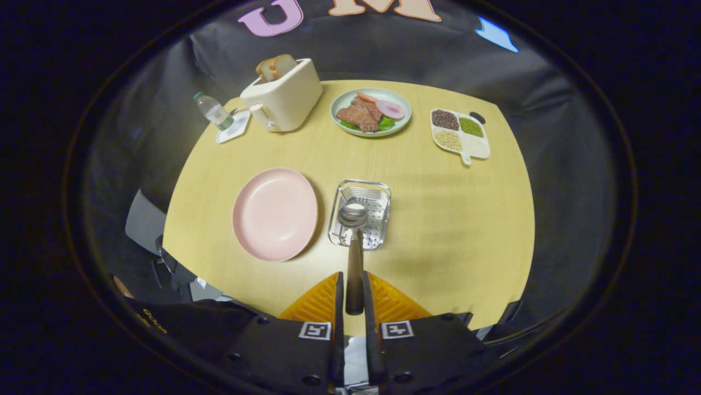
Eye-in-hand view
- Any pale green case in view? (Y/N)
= N
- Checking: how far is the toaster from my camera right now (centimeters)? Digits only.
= 29.8
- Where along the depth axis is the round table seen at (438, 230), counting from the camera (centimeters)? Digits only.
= 31.3
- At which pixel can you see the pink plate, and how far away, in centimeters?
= (275, 214), 35.4cm
